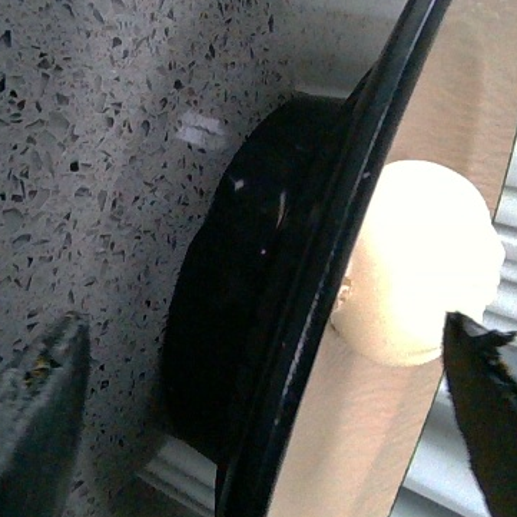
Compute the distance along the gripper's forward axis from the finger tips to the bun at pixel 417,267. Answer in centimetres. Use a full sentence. Ignoring sideways offset, the bun at pixel 417,267 is ahead of the fingertips along the approach axis by 3.7 centimetres.
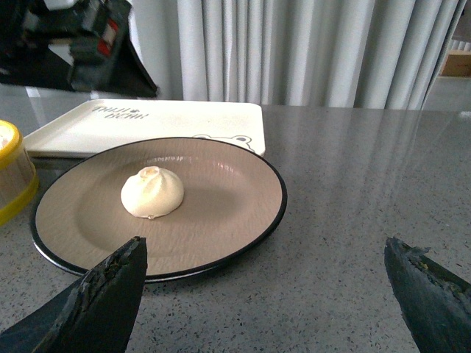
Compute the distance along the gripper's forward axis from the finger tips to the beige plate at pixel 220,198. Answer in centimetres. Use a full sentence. Ignoring sideways offset, the beige plate at pixel 220,198 is ahead of the fingertips along the approach axis by 17.9 centimetres.
